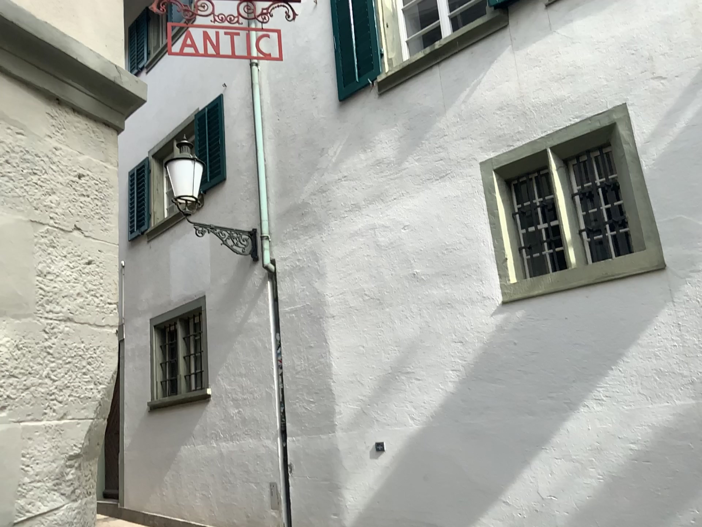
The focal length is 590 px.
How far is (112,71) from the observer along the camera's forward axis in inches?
81.4

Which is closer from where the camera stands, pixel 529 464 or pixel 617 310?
pixel 617 310

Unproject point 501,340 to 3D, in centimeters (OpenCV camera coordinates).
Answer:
(132, 65, 495)

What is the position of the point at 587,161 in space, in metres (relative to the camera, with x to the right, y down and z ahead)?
(1.92, -0.81, 4.66)

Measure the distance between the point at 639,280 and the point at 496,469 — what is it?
6.21 ft

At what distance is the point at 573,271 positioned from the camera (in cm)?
461

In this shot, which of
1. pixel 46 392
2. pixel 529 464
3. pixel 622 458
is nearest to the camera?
pixel 46 392

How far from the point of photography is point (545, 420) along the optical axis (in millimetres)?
4582

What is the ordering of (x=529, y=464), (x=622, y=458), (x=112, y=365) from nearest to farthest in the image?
(x=112, y=365), (x=622, y=458), (x=529, y=464)

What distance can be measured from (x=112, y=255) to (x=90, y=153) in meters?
0.36

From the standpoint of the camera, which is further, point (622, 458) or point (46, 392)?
point (622, 458)

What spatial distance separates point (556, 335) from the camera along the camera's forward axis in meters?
4.63

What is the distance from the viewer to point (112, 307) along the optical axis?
1949 mm

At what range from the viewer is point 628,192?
4.40 m

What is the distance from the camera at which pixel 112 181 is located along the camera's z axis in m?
2.09

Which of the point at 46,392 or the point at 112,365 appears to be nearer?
the point at 46,392

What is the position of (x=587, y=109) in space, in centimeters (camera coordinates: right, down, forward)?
(194, -123, 470)

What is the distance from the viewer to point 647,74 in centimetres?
438

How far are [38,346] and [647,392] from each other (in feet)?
12.8

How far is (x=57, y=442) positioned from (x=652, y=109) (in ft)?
14.5

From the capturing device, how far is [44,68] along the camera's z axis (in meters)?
1.88

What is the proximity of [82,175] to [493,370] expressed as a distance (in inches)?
152

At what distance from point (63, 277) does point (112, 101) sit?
27.3 inches
